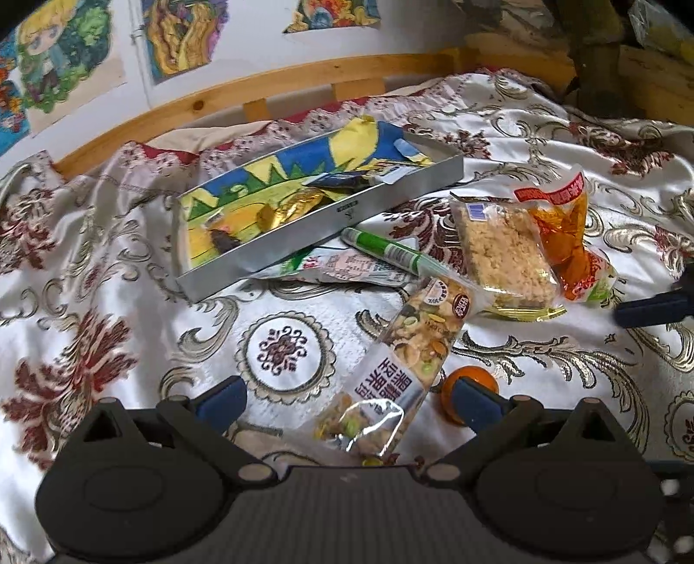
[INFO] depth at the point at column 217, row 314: 10.1 inches
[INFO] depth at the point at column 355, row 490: 2.2 inches
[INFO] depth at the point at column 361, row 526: 1.7 inches
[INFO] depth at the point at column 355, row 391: 6.0 inches
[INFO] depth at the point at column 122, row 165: 14.6 inches
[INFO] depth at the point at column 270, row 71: 19.4 inches
